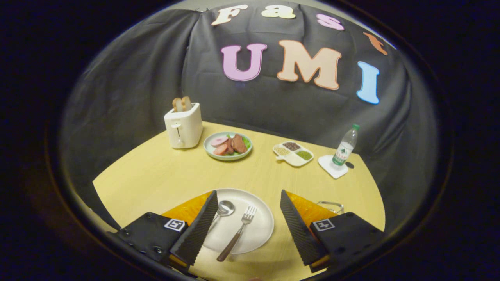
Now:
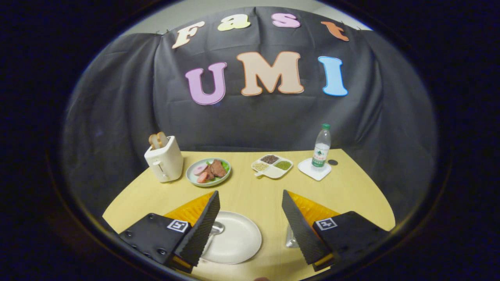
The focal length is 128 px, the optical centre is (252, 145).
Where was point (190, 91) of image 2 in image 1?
[224, 65]
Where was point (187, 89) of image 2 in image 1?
[220, 62]
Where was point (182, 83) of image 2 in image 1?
[216, 57]
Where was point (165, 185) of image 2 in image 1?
[178, 152]
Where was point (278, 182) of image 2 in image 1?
[297, 170]
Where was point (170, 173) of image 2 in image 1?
[186, 139]
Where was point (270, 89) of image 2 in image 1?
[306, 79]
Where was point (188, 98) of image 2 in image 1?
[220, 72]
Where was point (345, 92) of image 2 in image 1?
[376, 101]
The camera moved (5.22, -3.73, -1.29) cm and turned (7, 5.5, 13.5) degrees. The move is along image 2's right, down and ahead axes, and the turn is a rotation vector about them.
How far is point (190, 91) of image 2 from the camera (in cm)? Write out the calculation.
In image 1: (224, 65)
Lens distortion: too large to triangulate
Estimated depth ≈ 70.4 cm
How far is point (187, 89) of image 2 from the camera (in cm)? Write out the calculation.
In image 1: (220, 62)
Lens distortion: too large to triangulate
Estimated depth ≈ 69.8 cm
